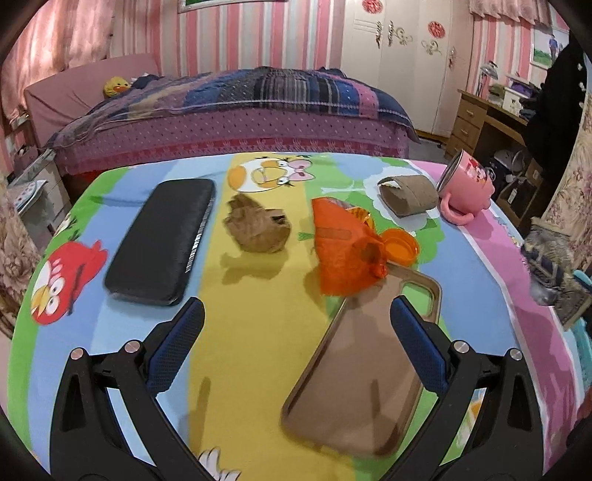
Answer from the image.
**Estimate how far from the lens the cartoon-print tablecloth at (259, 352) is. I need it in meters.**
0.133

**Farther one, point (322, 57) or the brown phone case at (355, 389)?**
point (322, 57)

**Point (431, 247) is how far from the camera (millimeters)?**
208

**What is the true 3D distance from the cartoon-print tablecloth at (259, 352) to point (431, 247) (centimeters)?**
19.1

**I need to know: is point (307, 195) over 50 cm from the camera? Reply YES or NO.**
NO.

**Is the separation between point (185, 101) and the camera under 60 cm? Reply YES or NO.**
NO.

